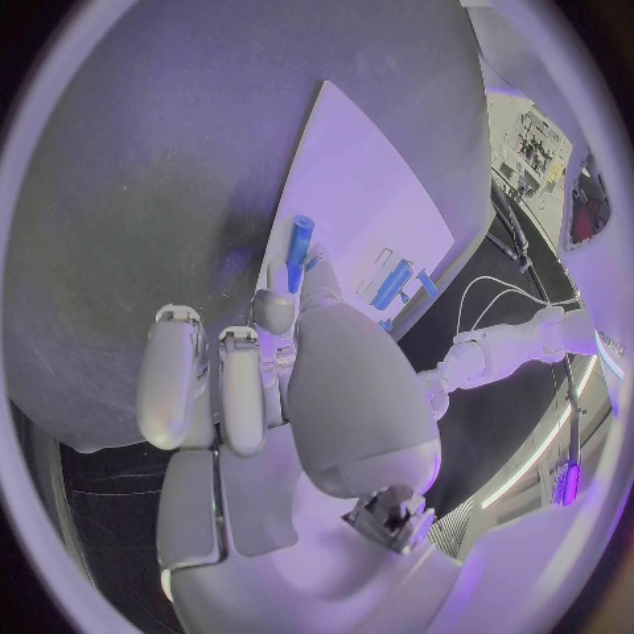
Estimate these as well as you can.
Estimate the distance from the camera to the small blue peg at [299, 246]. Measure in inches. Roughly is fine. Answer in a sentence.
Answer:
Seen from the camera, the small blue peg at [299, 246] lies at a depth of 5 inches.
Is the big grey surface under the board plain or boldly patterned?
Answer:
The big grey surface is mostly plain, with no bold pattern.
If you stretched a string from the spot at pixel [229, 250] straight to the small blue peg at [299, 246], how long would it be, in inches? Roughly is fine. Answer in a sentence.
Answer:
The direct distance between the spot at pixel [229, 250] and the small blue peg at [299, 246] works out to 2 inches.
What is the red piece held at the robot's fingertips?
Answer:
It's blue, not red.
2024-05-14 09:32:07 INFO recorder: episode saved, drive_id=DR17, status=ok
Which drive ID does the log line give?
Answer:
The log line gives the drive ID as DR17.
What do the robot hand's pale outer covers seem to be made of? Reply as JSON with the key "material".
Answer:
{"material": "plastic"}
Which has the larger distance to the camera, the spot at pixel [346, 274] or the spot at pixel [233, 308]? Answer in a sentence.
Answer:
Ranking the spot at pixel [346, 274] and the spot at pixel [233, 308] by depth, the farther comes out as the spot at pixel [346, 274].
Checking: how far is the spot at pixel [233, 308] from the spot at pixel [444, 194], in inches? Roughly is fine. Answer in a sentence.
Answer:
The estimated distance from the spot at pixel [444, 194] to the spot at pixel [233, 308] is 11 inches.
